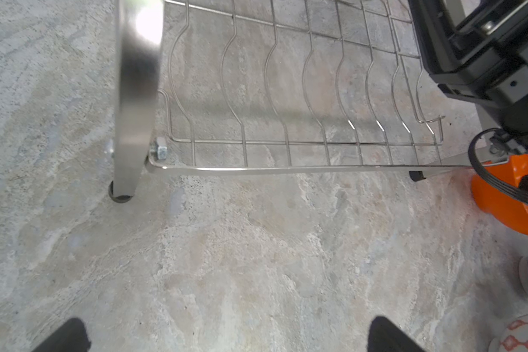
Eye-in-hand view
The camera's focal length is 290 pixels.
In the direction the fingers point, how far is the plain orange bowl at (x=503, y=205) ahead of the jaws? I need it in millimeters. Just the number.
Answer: 203
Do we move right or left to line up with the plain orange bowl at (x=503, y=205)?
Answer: right
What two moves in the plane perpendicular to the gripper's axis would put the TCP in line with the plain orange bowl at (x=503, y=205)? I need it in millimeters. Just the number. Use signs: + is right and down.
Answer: 301, 93
